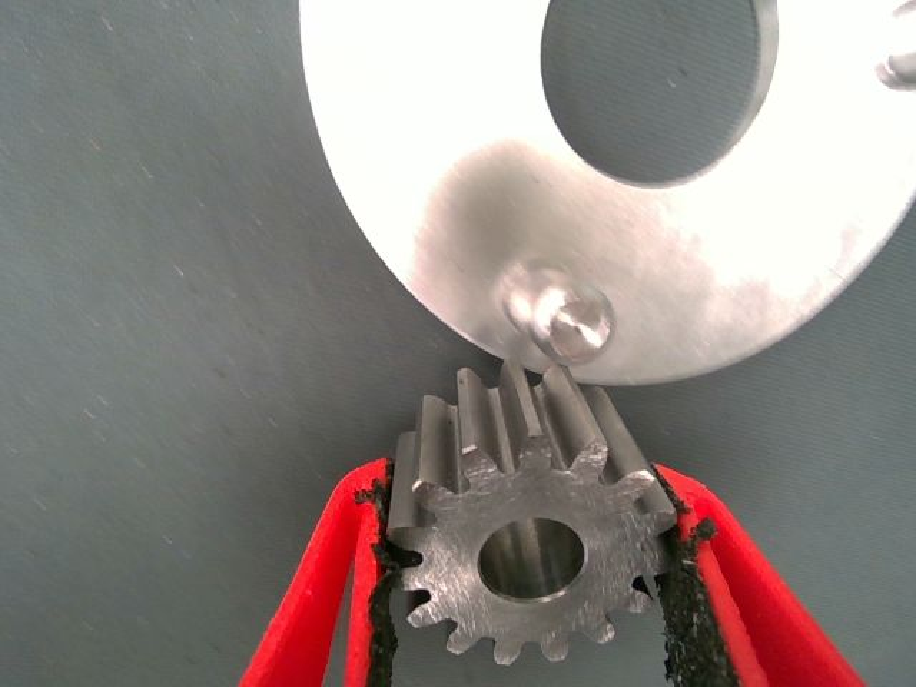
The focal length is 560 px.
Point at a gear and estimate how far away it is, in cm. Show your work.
Position in the image: (530, 501)
Edges: (391, 506), (672, 524)
Apparent size = √((672 − 391)² + (524 − 506)²) = 282 px
Real size ≈ 4.0 cm
Distance from the camera = focal length × real size ÷ apparent size = 560 × 4.0 ÷ 282 = 7.9 cm
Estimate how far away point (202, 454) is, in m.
0.124
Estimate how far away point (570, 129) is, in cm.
11.5
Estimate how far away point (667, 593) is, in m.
0.080
